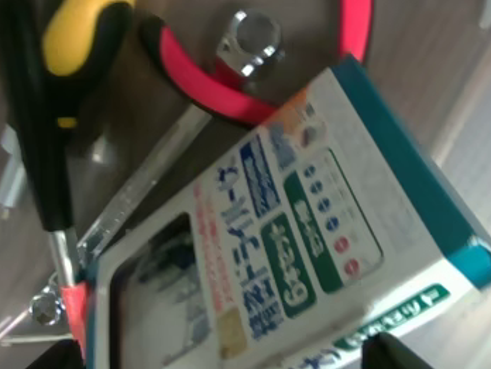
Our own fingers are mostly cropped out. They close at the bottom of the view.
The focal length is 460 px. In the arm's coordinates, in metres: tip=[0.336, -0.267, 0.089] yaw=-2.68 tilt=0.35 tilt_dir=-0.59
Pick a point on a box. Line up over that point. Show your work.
Box: at (318, 245)
Where the gripper would land: (254, 310)
Gap right in the image ≈ 0.016 m
Gap up in the image ≈ 0.017 m
Image right, in the arm's axes = (cos(yaw), sin(yaw)) = (cos(-2.68), sin(-2.68)) = (-0.895, -0.445)
Image up, in the arm's axes = (-sin(yaw), cos(yaw)) = (0.445, -0.895)
Move = gap right × image right + gap up × image up = 0.016 × (-0.895, -0.445) + 0.017 × (0.445, -0.895) = (-0.007, -0.022) m
New position = tip + move = (0.336, -0.267) + (-0.007, -0.022) = (0.329, -0.289) m
Length of the move = √((-0.007)² + (-0.022)²) = 0.023 m
Lined up before moving (within 0.02 m)? 0.023 ≥ 0.02, so no
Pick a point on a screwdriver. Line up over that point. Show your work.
Screwdriver: at (51, 68)
Where the gripper would land: (254, 310)
Gap right in the image ≈ -0.079 m
Gap up in the image ≈ 0.066 m
Image right, in the arm's axes = (cos(yaw), sin(yaw)) = (cos(-2.68), sin(-2.68)) = (-0.895, -0.445)
Image up, in the arm's axes = (-sin(yaw), cos(yaw)) = (0.445, -0.895)
Move = gap right × image right + gap up × image up = -0.079 × (-0.895, -0.445) + 0.066 × (0.445, -0.895) = (0.100, -0.024) m
New position = tip + move = (0.336, -0.267) + (0.100, -0.024) = (0.436, -0.291) m
Length of the move = √(0.100² + (-0.024)²) = 0.103 m
Lined up before moving (within 0.02 m)? 0.103 ≥ 0.02, so no
